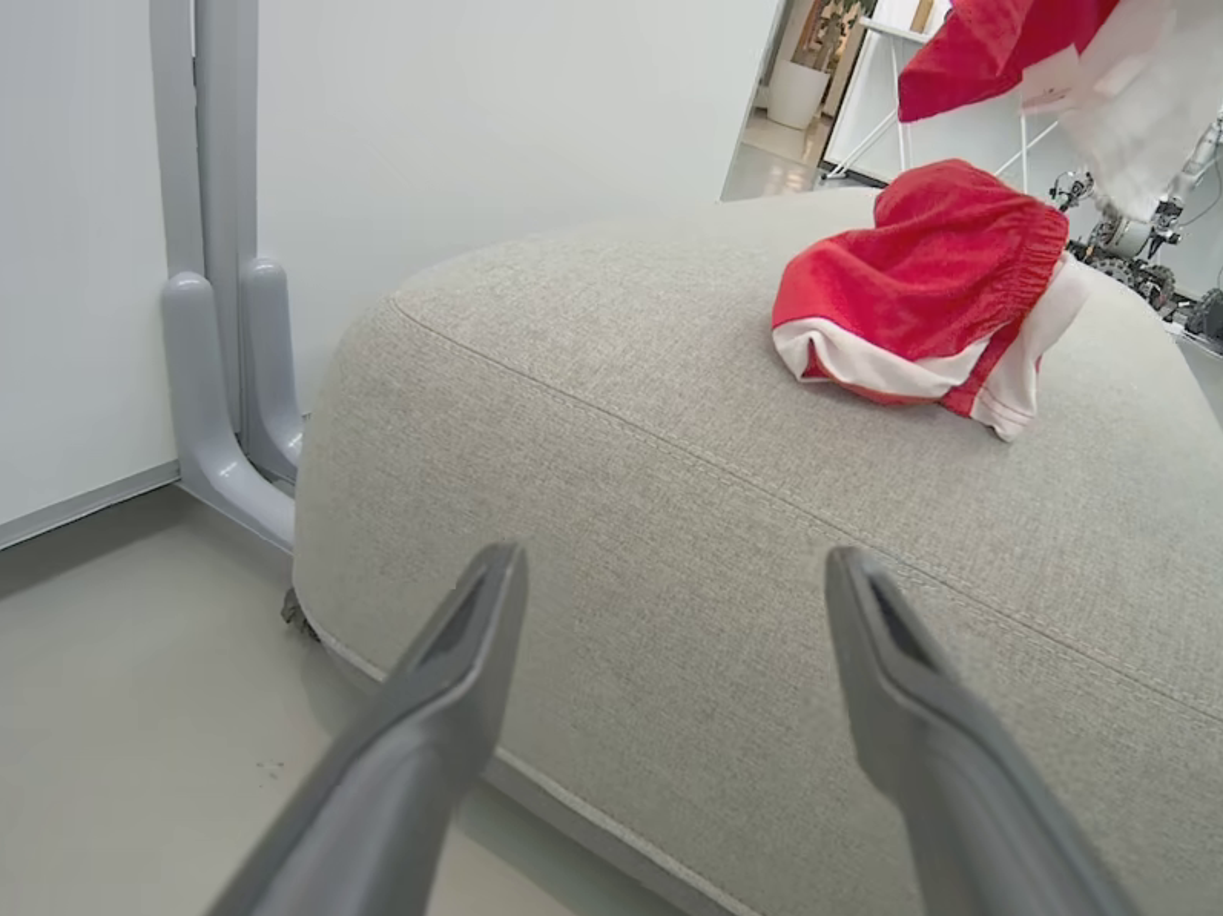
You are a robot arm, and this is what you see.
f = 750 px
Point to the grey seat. (745, 507)
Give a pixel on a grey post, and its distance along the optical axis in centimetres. (207, 309), 57.2 cm
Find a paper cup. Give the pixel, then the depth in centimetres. This image doesn't seem to have a paper cup in it.
